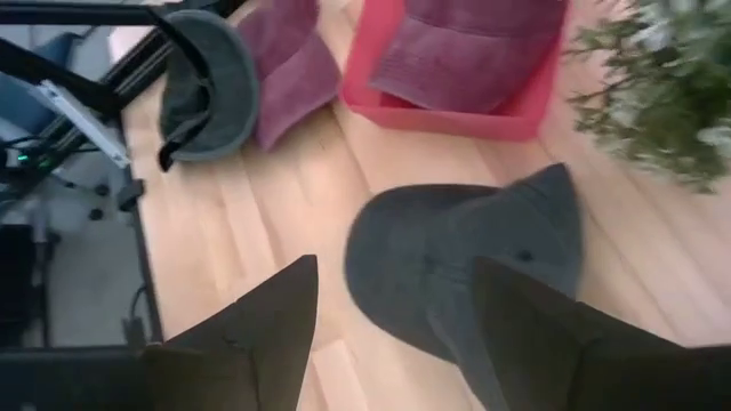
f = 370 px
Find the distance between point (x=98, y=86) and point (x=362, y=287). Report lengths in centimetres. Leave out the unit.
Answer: 55.9
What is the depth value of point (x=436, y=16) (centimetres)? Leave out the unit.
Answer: 32.0
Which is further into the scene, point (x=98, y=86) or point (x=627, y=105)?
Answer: point (x=98, y=86)
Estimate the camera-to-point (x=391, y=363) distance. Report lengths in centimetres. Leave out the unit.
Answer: 35.2
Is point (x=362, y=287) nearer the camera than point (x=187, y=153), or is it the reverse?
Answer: point (x=362, y=287)
